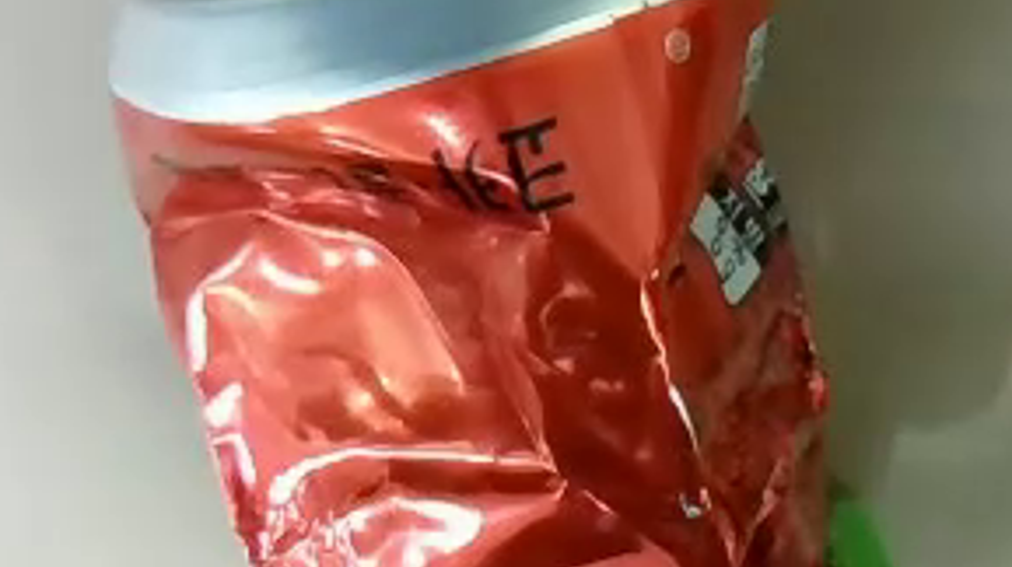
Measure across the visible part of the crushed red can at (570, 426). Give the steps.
True size: about 5.1 cm
Edge pixels: (223, 469), (824, 396)
Apparent size = sqrt((824 - 223)^2 + (469 - 396)^2) = 605 px
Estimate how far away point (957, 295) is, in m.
0.135
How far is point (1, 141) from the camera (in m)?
0.135
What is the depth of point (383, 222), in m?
0.087
